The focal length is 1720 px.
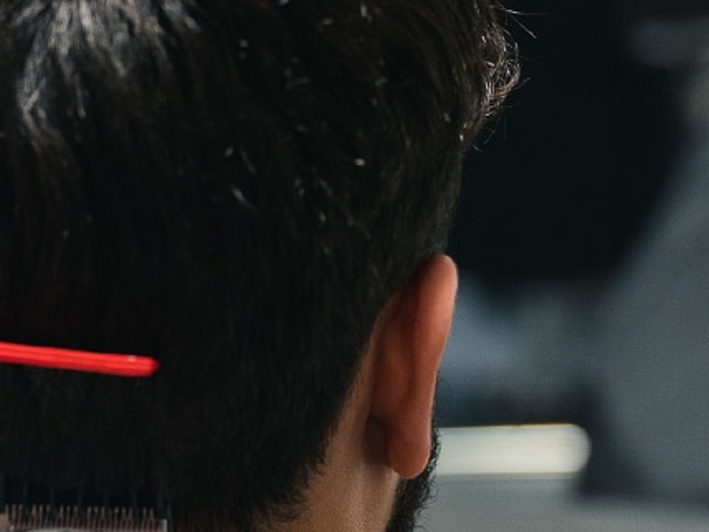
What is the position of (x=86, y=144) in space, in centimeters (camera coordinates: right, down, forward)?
(-9, -4, 58)

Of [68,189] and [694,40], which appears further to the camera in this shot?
[694,40]

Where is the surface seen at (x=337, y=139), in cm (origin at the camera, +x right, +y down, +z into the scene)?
(-1, -4, 62)

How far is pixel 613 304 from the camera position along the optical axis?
5.68ft

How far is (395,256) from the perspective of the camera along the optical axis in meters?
0.66

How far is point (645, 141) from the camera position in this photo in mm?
1883

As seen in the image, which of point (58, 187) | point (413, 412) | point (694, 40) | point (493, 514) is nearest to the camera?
point (58, 187)

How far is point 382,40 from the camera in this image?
2.04ft

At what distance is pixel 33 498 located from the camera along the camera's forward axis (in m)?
0.64

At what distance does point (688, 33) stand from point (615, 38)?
0.08 m

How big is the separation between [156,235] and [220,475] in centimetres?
11

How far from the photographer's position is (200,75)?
1.91 feet

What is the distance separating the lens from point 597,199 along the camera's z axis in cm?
187

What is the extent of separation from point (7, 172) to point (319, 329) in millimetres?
134

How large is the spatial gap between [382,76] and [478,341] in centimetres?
137

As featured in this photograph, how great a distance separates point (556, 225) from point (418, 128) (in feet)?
4.15

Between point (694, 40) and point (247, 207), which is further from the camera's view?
point (694, 40)

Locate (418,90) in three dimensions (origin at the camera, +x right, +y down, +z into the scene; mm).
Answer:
(23, -64, 644)

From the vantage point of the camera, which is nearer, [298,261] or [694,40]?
[298,261]

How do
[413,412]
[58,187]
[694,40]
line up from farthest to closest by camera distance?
[694,40]
[413,412]
[58,187]

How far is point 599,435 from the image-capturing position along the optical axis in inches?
66.0

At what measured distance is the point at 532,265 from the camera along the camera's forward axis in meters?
1.93

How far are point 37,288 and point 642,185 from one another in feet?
4.26
